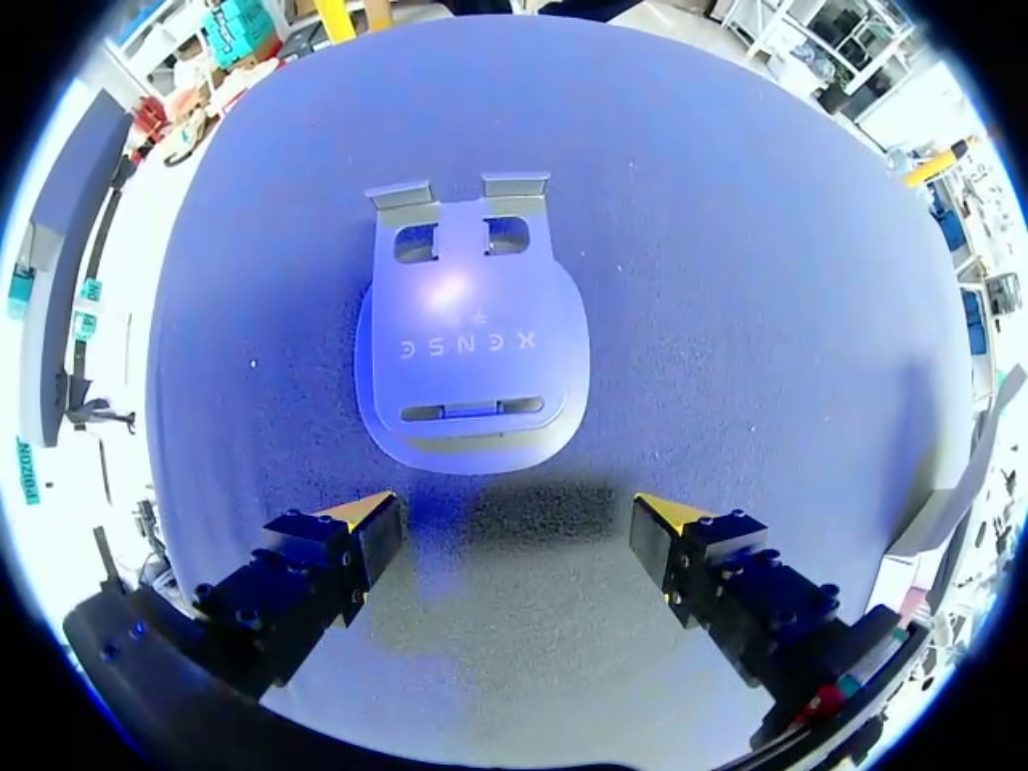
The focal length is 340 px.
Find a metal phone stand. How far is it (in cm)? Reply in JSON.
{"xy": [469, 362], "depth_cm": 9.8}
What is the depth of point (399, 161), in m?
0.121
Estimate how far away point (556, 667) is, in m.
0.107
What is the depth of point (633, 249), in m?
0.123
